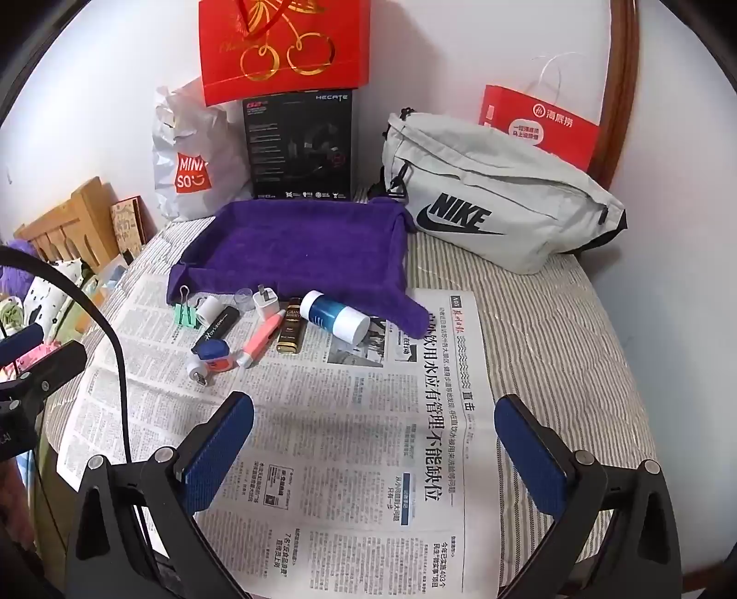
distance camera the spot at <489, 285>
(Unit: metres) Around 0.391 m.
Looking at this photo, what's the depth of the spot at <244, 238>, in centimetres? The depth is 44.4 cm.
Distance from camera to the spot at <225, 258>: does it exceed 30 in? No
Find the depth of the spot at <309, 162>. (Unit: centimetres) Approximately 47.4 cm.
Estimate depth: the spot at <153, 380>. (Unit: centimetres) Its depth is about 25.7 cm.
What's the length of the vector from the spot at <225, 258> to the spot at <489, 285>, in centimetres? Looks like 41.4 cm.
